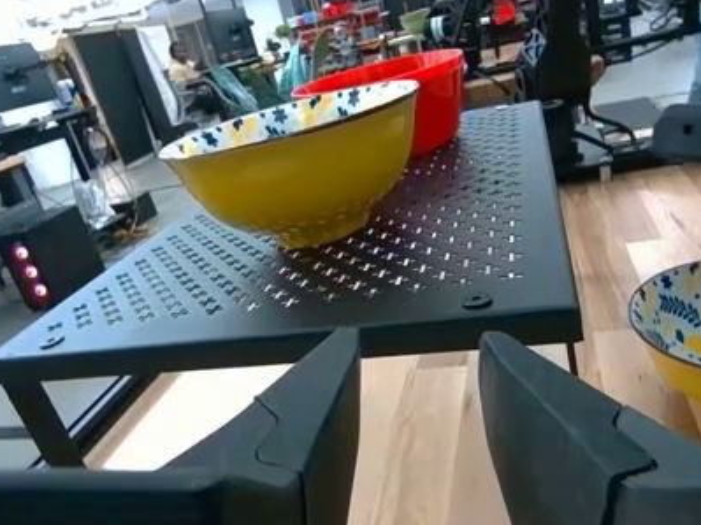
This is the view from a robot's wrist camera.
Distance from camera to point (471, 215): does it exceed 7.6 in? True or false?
True.
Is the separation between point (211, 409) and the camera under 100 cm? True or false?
True.
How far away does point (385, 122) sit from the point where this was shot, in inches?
Roughly 9.3 in.
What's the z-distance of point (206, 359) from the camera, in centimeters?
Roughly 20.2 cm.
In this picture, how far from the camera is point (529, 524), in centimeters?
Roughly 8.1 cm.
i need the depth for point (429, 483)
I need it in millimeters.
Roughly 319 mm.
